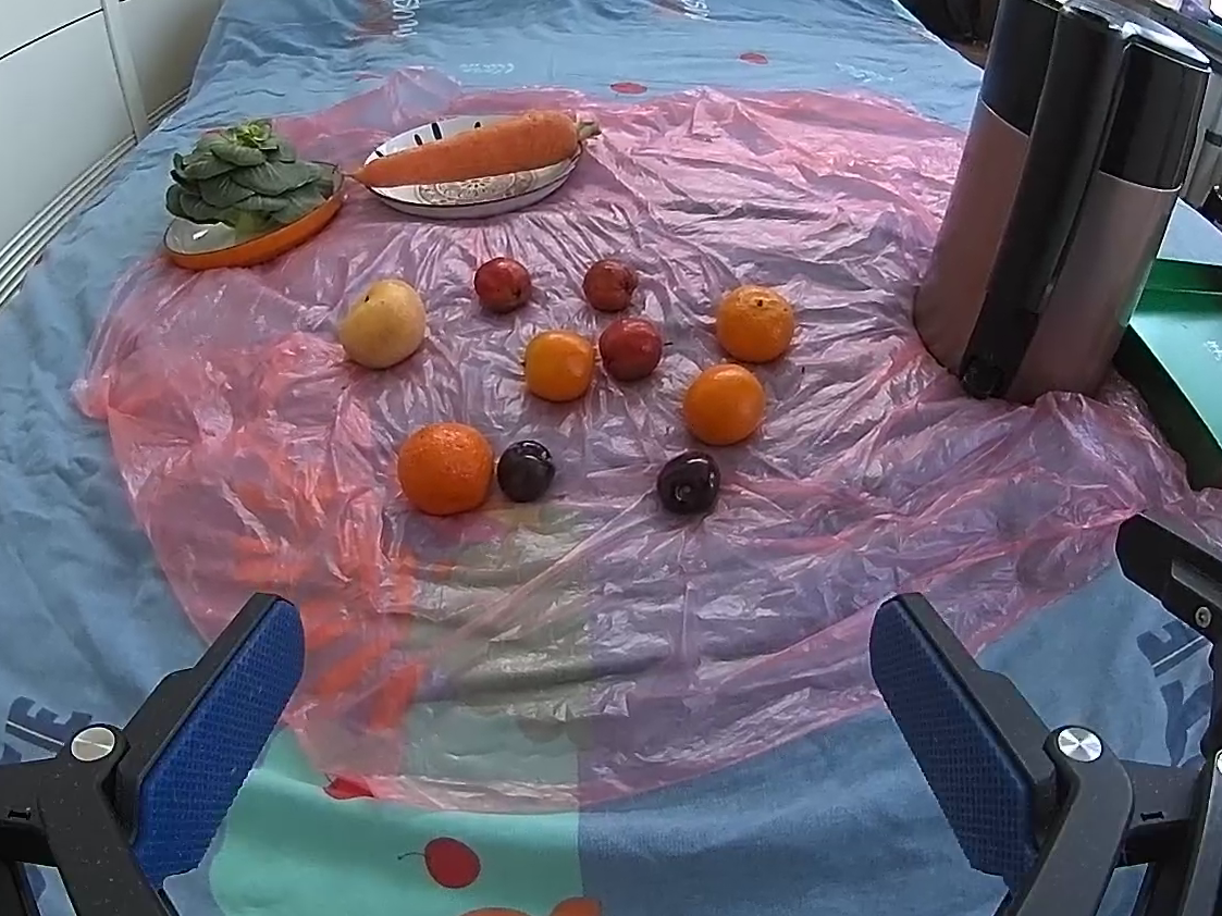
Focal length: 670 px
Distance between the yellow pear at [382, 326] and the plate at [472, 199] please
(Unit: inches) A straight line from the yellow pear at [382, 326] to the plate at [472, 199] would be 7.8 in long.
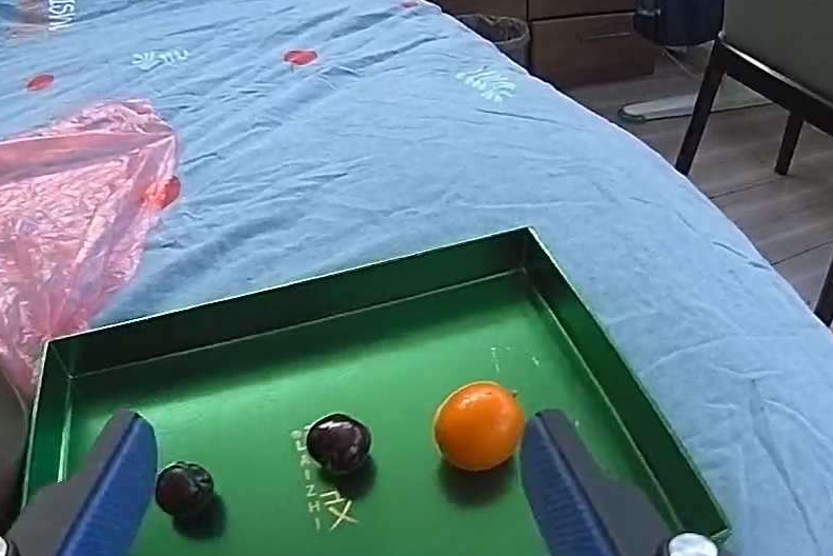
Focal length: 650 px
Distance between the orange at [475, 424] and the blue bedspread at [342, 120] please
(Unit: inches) A straight line from the orange at [475, 424] to the blue bedspread at [342, 120] would be 14.9 in long.
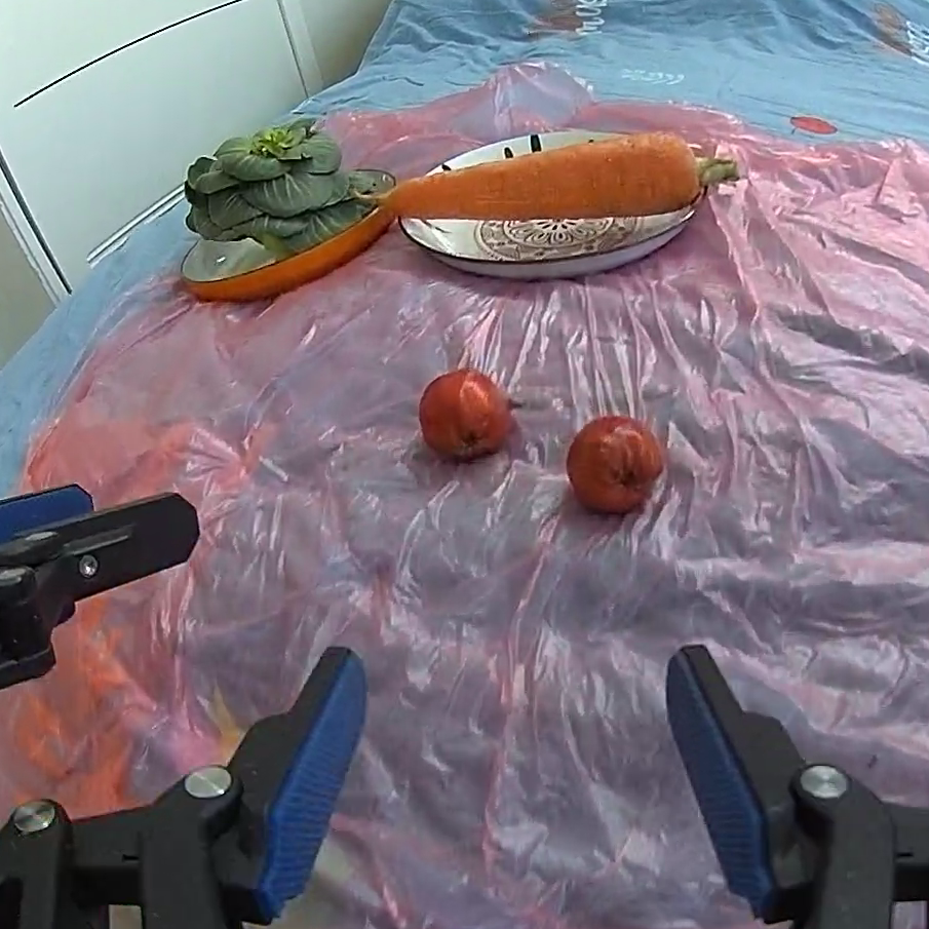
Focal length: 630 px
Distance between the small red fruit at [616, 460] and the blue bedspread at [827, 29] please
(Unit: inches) A straight line from the small red fruit at [616, 460] to the blue bedspread at [827, 29] would be 35.2 in long.
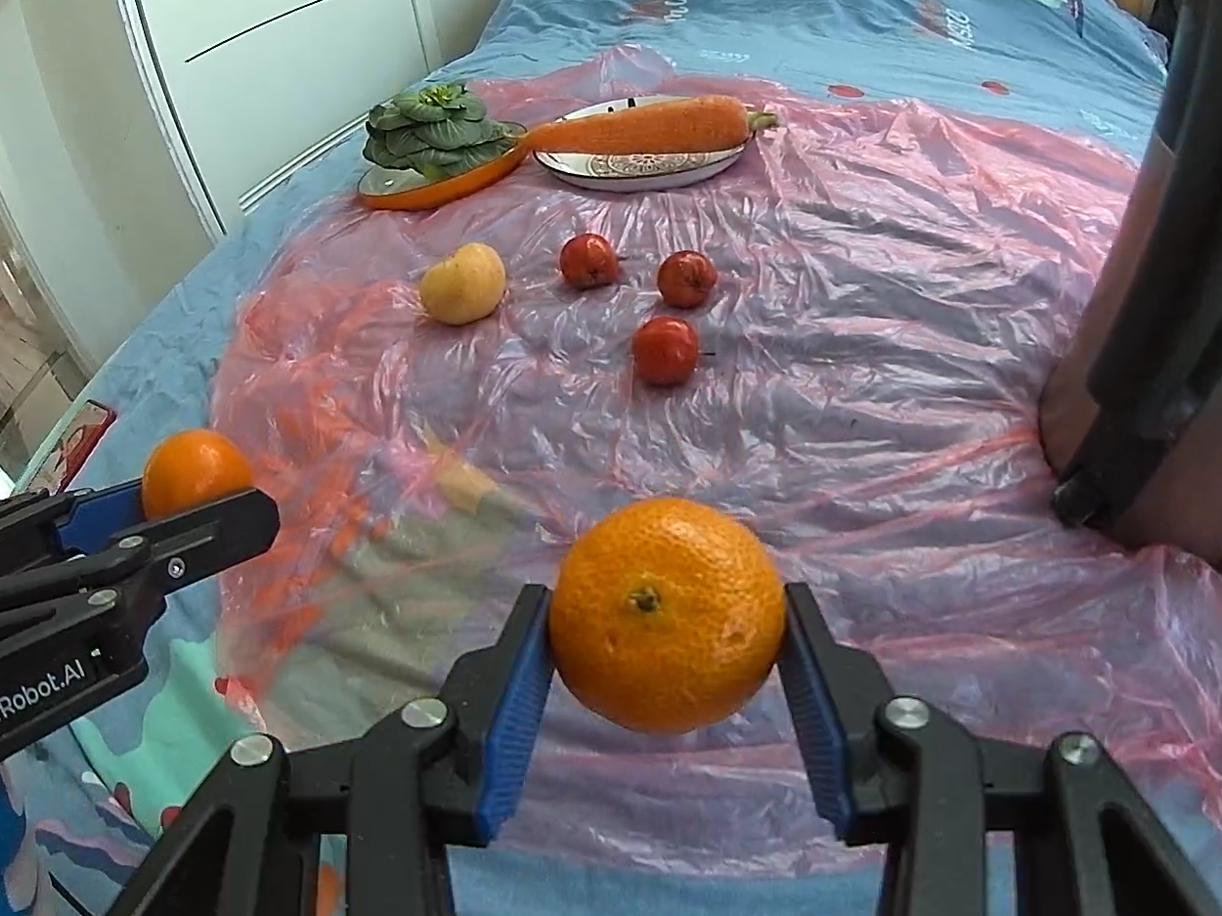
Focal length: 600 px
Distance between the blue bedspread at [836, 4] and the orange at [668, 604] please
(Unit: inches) A straight line from the blue bedspread at [836, 4] to the orange at [668, 604] would be 43.9 in long.
